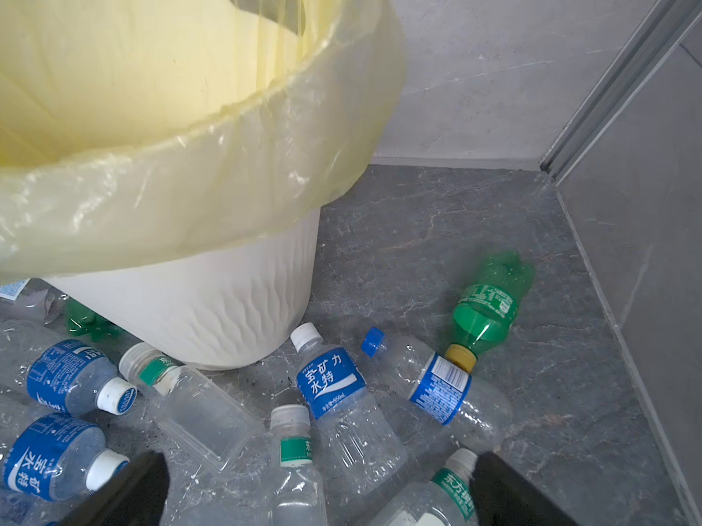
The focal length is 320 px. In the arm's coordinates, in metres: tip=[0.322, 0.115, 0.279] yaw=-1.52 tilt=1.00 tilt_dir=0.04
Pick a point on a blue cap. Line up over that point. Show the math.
Blue cap: pixel (372, 341)
Spot straight below the gripper: (313, 478)
Error right in the picture ≈ 0.065 m
Error up in the picture ≈ 0.124 m
Picture right, in the arm's axes = (cos(yaw), sin(yaw)) = (cos(-1.52), sin(-1.52)) = (0.051, -0.999)
Picture up, in the arm's axes = (-sin(yaw), cos(yaw)) = (0.999, 0.051)
Move = error right × picture right + error up × picture up = 0.065 × (0.051, -0.999) + 0.124 × (0.999, 0.051) = (0.127, -0.059) m
Target = tip + move = (0.322, 0.115) + (0.127, -0.059) = (0.449, 0.056) m
Distance to move = √(0.127² + (-0.059)²) = 0.140 m
Already lined up (within 0.02 m)? 0.140 ≥ 0.02, so no
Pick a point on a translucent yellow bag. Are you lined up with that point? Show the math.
Translucent yellow bag: pixel (103, 135)
Spot straight below the gripper: (313, 478)
Error right in the picture ≈ -0.208 m
Error up in the picture ≈ 0.280 m
Picture right, in the arm's axes = (cos(yaw), sin(yaw)) = (cos(-1.52), sin(-1.52)) = (0.051, -0.999)
Picture up, in the arm's axes = (-sin(yaw), cos(yaw)) = (0.999, 0.051)
Move = error right × picture right + error up × picture up = -0.208 × (0.051, -0.999) + 0.280 × (0.999, 0.051) = (0.269, 0.222) m
Target = tip + move = (0.322, 0.115) + (0.269, 0.222) = (0.591, 0.337) m
Distance to move = √(0.269² + 0.222²) = 0.349 m
Lined up (within 0.02 m)? 0.349 ≥ 0.02, so no
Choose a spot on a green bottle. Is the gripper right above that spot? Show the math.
Green bottle: pixel (485, 310)
Spot straight below the gripper: (313, 478)
Error right in the picture ≈ 0.192 m
Error up in the picture ≈ 0.148 m
Picture right, in the arm's axes = (cos(yaw), sin(yaw)) = (cos(-1.52), sin(-1.52)) = (0.051, -0.999)
Picture up, in the arm's axes = (-sin(yaw), cos(yaw)) = (0.999, 0.051)
Move = error right × picture right + error up × picture up = 0.192 × (0.051, -0.999) + 0.148 × (0.999, 0.051) = (0.158, -0.184) m
Target = tip + move = (0.322, 0.115) + (0.158, -0.184) = (0.480, -0.069) m
Distance to move = √(0.158² + (-0.184)²) = 0.243 m
Lined up (within 0.02 m)? 0.243 ≥ 0.02, so no
